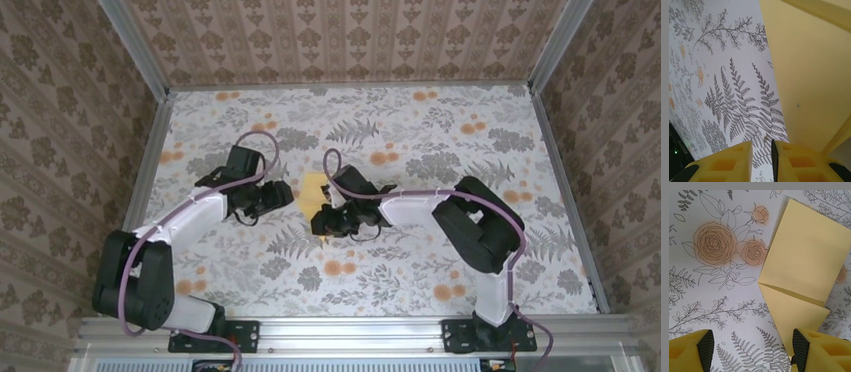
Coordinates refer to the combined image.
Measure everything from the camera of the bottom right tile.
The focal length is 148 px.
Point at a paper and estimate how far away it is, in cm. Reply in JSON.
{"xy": [806, 254], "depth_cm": 18.2}
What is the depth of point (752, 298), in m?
0.162
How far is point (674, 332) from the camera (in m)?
0.133
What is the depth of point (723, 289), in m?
0.147
